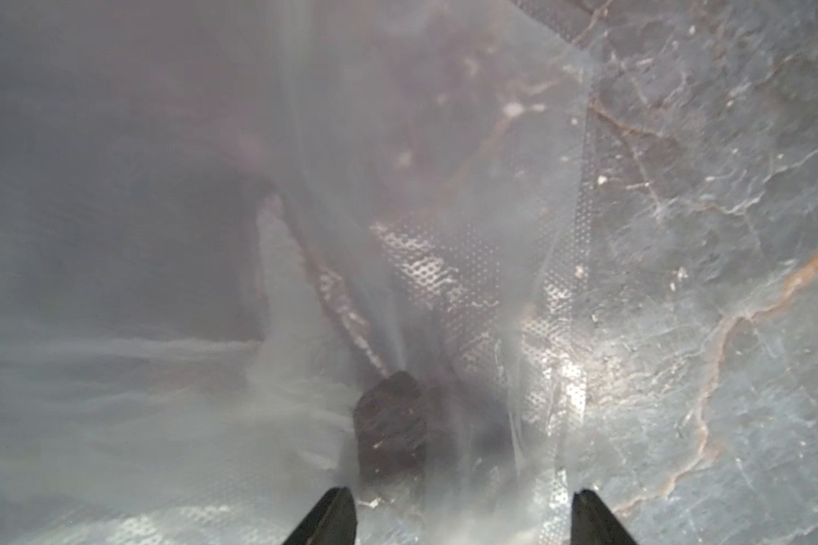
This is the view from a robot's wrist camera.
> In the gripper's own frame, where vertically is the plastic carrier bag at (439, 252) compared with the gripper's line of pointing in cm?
up: 5.1
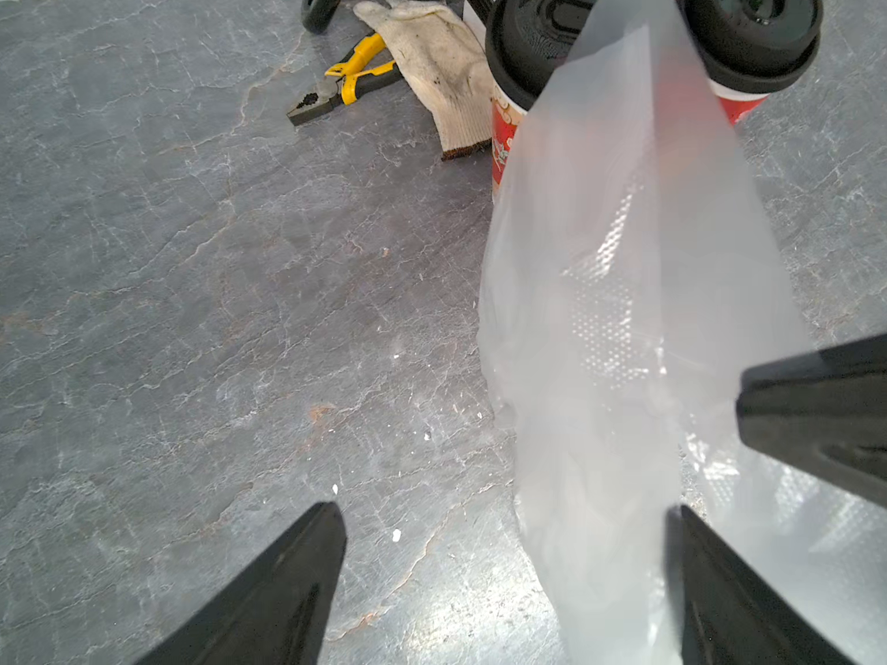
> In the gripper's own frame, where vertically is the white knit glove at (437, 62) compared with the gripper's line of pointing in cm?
up: 11.9
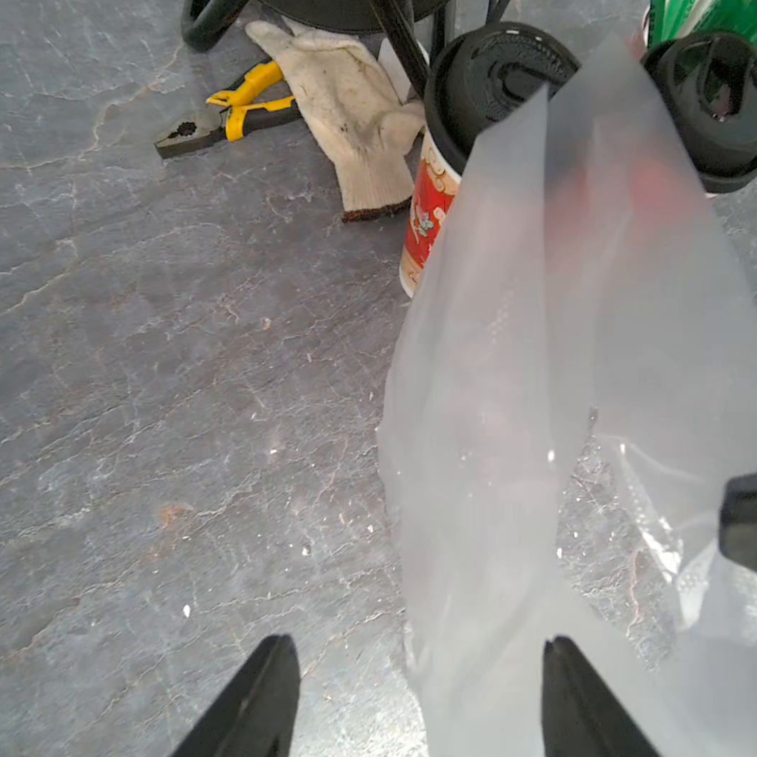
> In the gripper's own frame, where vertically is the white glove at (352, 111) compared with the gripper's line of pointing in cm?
up: 10.6
